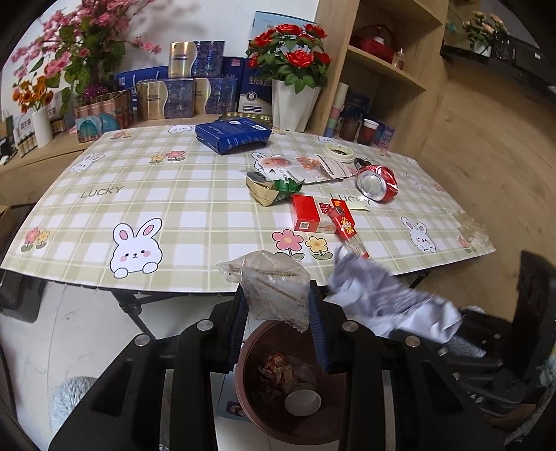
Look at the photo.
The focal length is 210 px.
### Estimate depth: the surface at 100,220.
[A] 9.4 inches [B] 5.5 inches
A

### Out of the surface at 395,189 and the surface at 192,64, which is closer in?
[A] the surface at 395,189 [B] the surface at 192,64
A

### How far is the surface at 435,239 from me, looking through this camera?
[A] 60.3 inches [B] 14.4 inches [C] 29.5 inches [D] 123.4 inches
B

